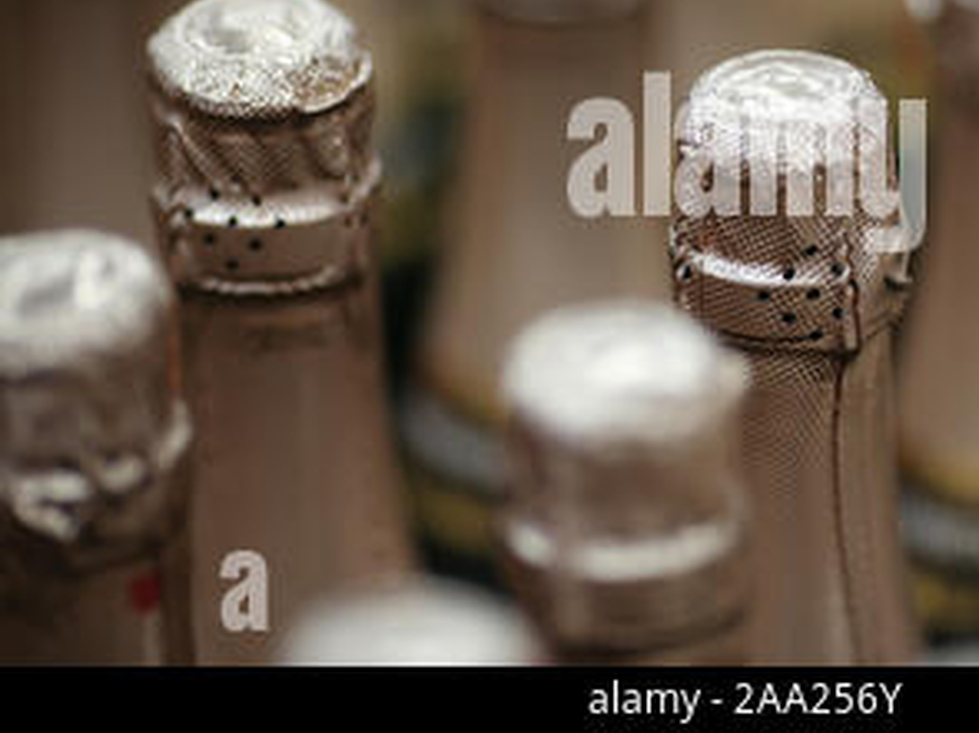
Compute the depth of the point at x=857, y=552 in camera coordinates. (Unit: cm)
70.8 cm.
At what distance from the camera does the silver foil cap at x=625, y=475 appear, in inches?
23.3 in.
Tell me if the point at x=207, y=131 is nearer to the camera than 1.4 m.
Yes.
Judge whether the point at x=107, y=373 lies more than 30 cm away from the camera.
Yes.
